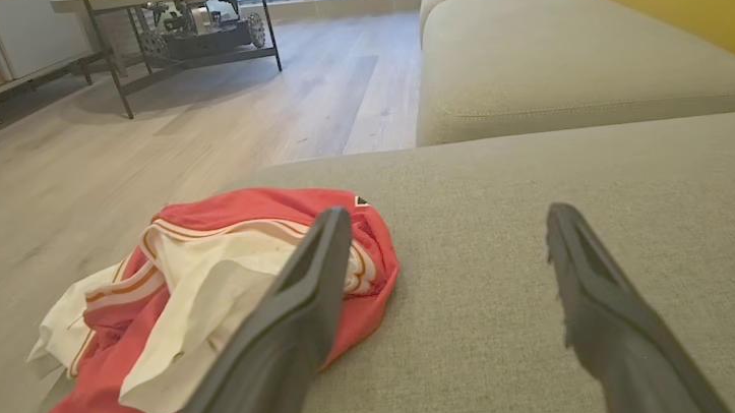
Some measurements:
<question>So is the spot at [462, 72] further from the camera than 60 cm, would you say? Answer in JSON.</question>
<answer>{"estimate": true}</answer>
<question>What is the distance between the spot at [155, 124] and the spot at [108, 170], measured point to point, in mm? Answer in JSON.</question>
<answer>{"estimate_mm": 404}</answer>
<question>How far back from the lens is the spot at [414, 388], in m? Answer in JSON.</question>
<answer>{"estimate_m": 0.269}</answer>
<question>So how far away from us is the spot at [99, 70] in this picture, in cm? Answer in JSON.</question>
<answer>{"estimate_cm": 302.2}</answer>
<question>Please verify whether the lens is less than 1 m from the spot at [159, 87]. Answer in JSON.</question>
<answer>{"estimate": false}</answer>
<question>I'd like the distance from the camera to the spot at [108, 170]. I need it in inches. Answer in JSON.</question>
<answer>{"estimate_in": 66.5}</answer>
